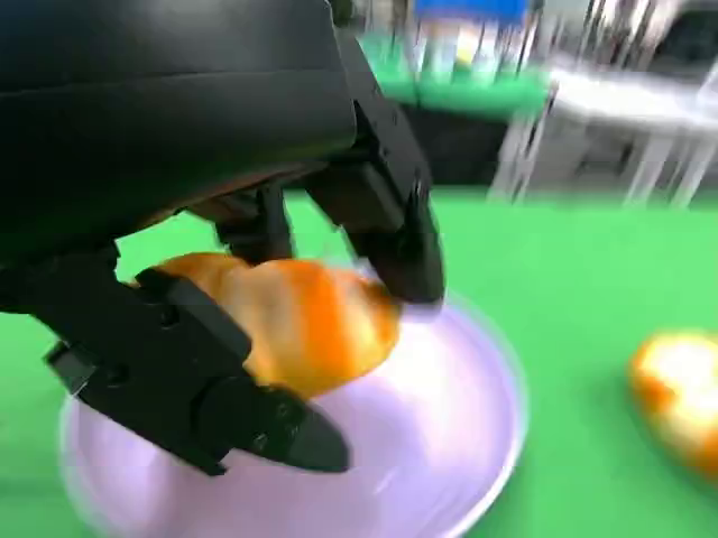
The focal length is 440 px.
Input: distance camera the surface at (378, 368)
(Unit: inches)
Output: 9.5 in.
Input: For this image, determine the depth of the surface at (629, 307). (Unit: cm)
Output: 31.8 cm.
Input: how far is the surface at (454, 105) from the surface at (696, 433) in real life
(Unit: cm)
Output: 77.6 cm.
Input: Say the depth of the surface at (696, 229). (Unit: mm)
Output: 462 mm.
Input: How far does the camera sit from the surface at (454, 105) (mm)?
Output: 860 mm.
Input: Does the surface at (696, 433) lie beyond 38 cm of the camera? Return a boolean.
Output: False
